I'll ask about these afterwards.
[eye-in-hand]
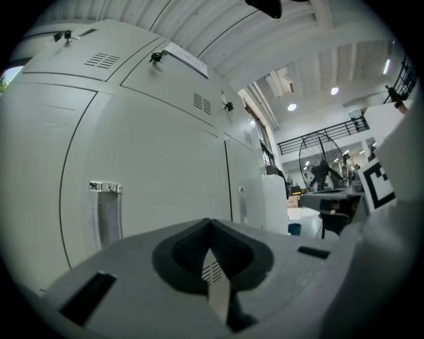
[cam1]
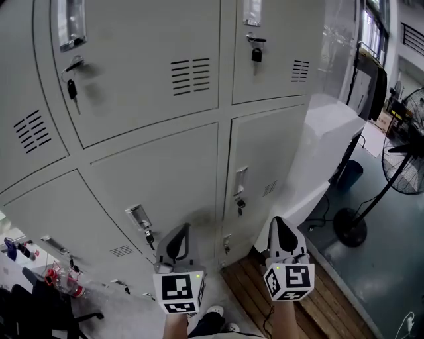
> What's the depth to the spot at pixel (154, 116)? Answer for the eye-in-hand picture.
Around 6.2 inches.
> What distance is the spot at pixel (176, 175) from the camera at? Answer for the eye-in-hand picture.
Around 6.7 inches.
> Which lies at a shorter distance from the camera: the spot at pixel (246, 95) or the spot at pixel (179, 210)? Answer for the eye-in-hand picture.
The spot at pixel (179, 210).
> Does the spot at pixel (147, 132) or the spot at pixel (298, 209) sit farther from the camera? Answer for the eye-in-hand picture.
The spot at pixel (298, 209).
